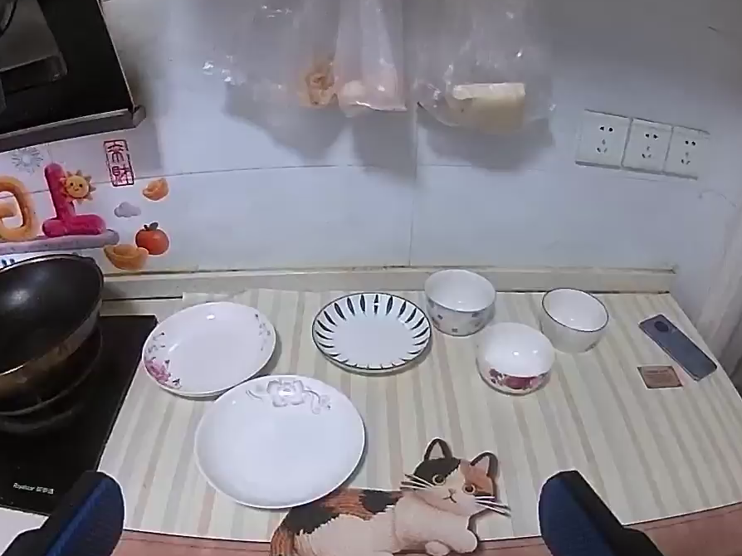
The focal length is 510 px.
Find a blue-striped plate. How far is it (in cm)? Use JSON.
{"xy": [372, 332], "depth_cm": 81.5}
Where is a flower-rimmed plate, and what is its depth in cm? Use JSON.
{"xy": [212, 348], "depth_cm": 79.5}
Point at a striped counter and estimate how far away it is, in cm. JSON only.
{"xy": [617, 427], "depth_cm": 63.8}
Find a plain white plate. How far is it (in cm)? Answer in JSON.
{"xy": [280, 440], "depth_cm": 65.2}
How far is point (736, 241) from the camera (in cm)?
69.4
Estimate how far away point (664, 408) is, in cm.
65.5
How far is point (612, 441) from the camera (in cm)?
62.2
